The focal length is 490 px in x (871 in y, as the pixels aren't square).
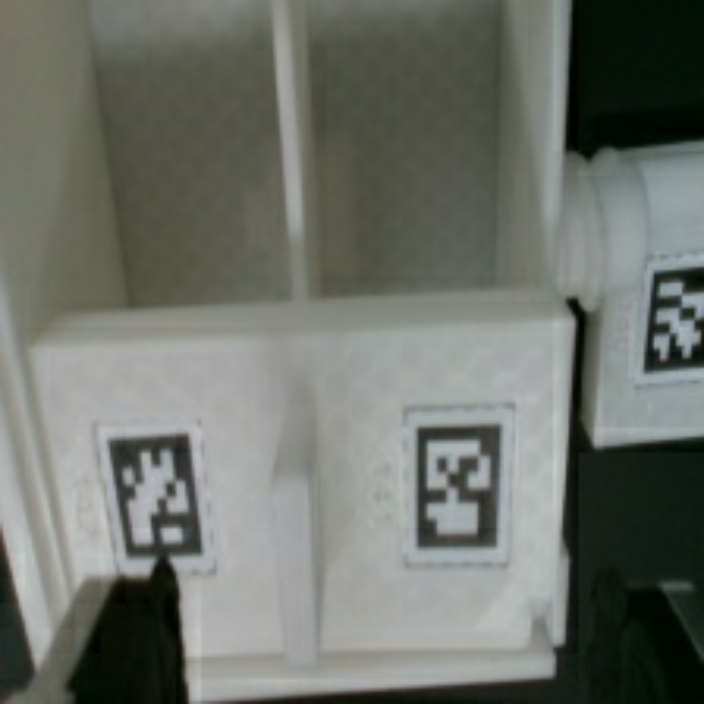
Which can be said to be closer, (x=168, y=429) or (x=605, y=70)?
(x=168, y=429)

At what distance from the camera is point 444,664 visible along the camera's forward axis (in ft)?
0.434

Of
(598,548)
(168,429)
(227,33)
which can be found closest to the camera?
(168,429)

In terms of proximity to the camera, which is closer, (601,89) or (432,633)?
(432,633)

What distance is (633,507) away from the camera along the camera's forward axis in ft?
0.624

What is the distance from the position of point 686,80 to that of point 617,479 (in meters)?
0.082

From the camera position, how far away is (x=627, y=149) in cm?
15.9

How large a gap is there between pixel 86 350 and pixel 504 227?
4.60 inches

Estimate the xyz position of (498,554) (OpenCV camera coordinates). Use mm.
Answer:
(35, 29, 125)

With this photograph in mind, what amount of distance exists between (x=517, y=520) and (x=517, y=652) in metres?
0.023

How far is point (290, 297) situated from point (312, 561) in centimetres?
7.1

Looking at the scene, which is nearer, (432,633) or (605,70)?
(432,633)

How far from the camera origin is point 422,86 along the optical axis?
0.153m

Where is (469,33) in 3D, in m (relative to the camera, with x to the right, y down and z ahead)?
(0.034, -0.053, 0.150)

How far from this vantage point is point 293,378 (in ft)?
0.377

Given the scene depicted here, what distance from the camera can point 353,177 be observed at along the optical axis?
159 millimetres

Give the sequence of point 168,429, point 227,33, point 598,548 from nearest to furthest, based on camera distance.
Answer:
point 168,429 → point 227,33 → point 598,548

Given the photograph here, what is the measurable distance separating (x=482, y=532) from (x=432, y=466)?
0.055 feet

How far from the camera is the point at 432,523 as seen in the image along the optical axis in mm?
123

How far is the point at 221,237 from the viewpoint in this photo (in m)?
0.163

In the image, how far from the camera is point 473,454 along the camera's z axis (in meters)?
0.119

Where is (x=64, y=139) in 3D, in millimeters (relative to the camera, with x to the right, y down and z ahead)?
(-79, -31, 134)

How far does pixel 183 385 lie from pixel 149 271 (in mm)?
60
